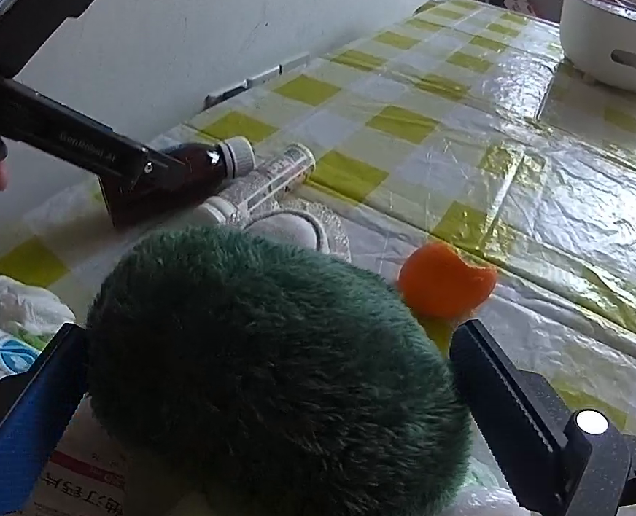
Distance between the green plush toy at (275, 386) and pixel (202, 412) please
Use inches.
0.6
Distance between pixel (499, 192) and pixel (392, 170) please
Use inches.
3.6
Distance between pixel (132, 31) and pixel (610, 329) please
Use inches.
24.1
Distance between pixel (178, 327) and pixel (223, 98) please
Use inches.
26.4
Which is nearer to the camera, would you say: pixel (202, 412) or pixel (223, 98)?
pixel (202, 412)
pixel (499, 192) further than 9 inches from cam
Answer yes or no.
yes
What's the depth of the green plush toy at (275, 386) in this frame in inches?
3.2
